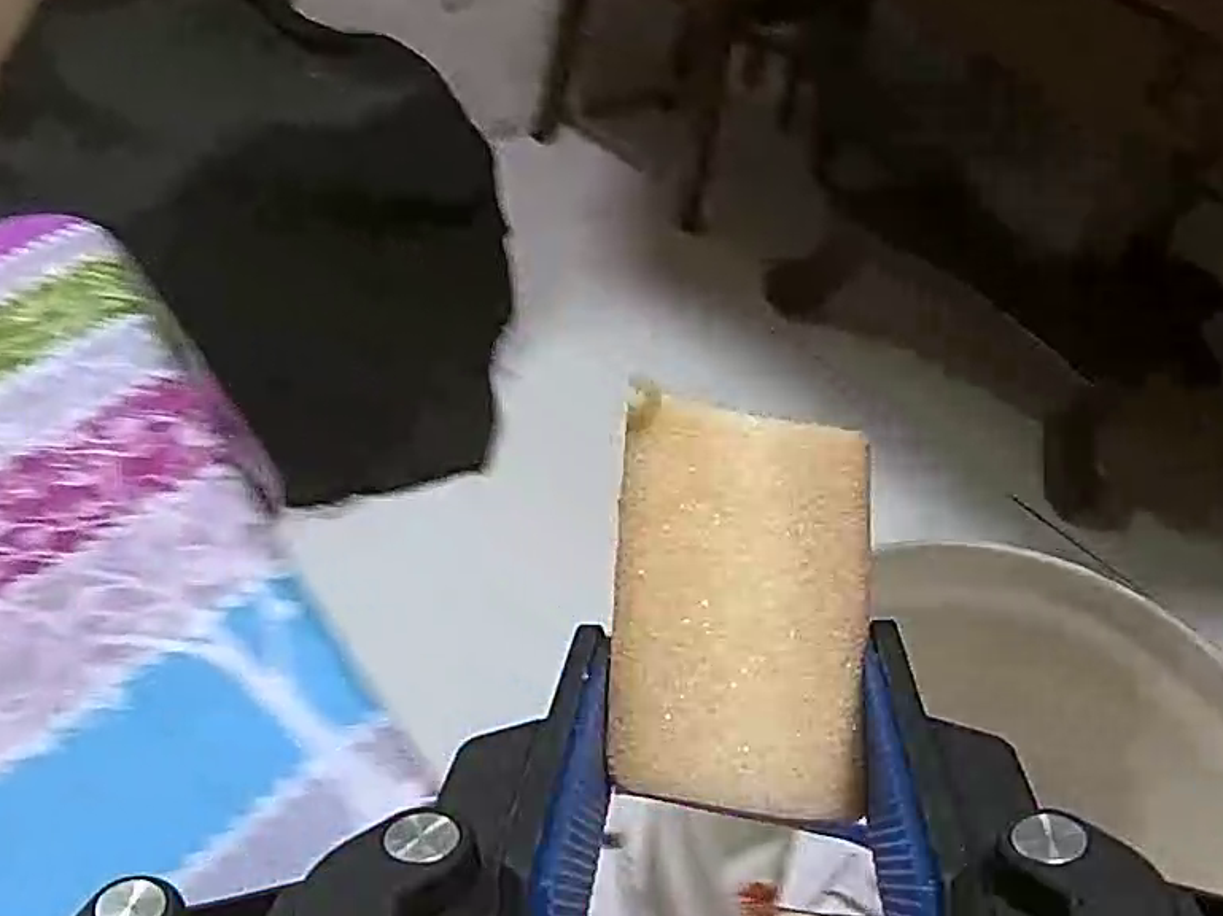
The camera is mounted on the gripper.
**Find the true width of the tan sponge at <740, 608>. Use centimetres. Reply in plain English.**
Side to side, the width of the tan sponge at <740, 608> is about 3.0 cm.

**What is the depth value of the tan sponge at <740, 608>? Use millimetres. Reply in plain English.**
The tan sponge at <740, 608> has a depth from the camera of 110 mm.

